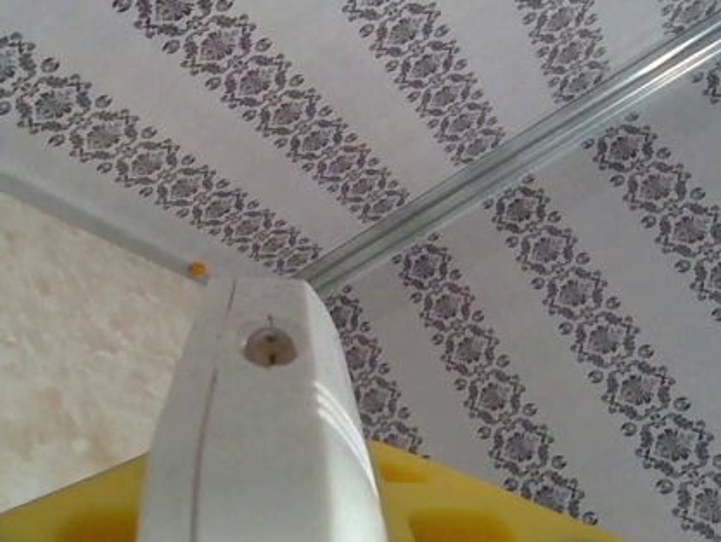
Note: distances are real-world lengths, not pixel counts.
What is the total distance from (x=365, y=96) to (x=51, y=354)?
387 mm

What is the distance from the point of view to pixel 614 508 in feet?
2.356

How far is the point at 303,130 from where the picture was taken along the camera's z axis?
686 millimetres

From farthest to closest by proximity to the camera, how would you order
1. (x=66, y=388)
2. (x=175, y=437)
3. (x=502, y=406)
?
1. (x=502, y=406)
2. (x=66, y=388)
3. (x=175, y=437)

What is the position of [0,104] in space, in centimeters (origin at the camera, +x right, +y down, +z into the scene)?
(-28.7, -13.2, 50.7)

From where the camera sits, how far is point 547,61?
752 mm

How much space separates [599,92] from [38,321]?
669mm

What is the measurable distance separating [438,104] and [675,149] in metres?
0.274

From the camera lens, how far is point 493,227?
2.804 ft

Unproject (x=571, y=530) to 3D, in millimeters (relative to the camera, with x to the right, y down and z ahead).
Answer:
(21, 26, 72)

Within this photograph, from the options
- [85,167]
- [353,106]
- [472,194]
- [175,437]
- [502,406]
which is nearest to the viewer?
[175,437]

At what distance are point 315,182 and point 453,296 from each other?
22.5 centimetres

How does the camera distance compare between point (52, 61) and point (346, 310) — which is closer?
point (52, 61)

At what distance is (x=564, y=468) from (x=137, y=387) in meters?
0.451

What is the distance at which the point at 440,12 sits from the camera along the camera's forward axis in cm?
62.8

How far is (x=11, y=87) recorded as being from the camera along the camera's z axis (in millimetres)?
499

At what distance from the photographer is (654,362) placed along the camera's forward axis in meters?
0.742

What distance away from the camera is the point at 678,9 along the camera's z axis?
76.6cm

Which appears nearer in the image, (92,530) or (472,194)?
(92,530)

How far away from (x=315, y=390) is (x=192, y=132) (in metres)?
0.594

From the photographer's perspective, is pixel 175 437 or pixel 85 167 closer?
pixel 175 437

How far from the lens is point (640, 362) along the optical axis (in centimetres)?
74.7

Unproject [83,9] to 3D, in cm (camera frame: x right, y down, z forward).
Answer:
(-20.4, -19.3, 47.2)
